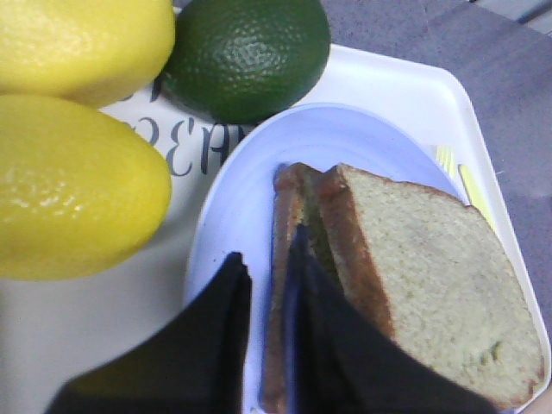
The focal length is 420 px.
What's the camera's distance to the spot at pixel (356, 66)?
317mm.

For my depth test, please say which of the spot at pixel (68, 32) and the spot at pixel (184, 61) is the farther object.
The spot at pixel (184, 61).

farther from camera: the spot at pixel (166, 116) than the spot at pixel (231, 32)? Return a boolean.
True

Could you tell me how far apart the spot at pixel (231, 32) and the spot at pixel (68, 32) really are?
64mm.

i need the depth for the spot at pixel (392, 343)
78mm.

